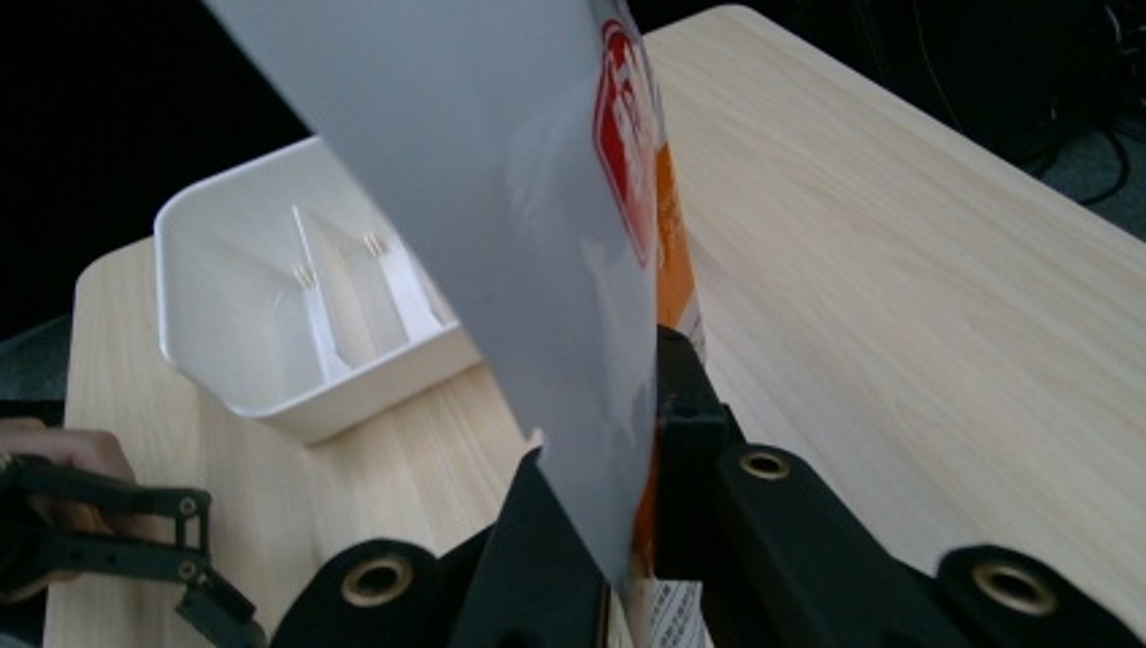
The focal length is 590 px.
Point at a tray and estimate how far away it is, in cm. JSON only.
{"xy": [271, 311], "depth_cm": 37.8}
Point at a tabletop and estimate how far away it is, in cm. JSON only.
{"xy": [877, 271], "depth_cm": 33.9}
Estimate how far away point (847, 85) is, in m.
0.446
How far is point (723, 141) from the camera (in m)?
0.429
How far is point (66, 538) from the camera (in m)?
0.199
